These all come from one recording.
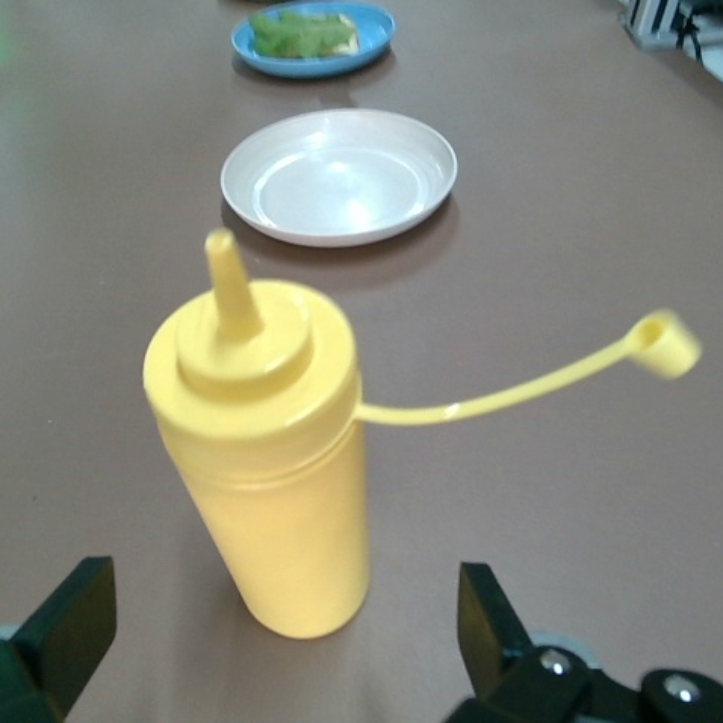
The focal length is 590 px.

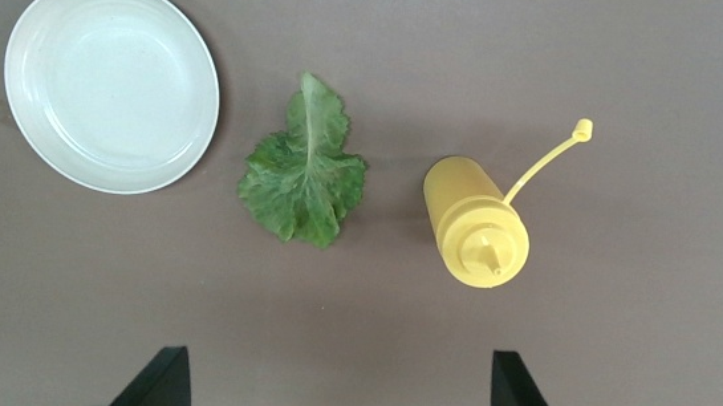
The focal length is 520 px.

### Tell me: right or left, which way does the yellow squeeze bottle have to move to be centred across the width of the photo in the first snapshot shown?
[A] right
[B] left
[A] right

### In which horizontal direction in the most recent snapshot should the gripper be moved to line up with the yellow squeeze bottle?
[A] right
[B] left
[A] right

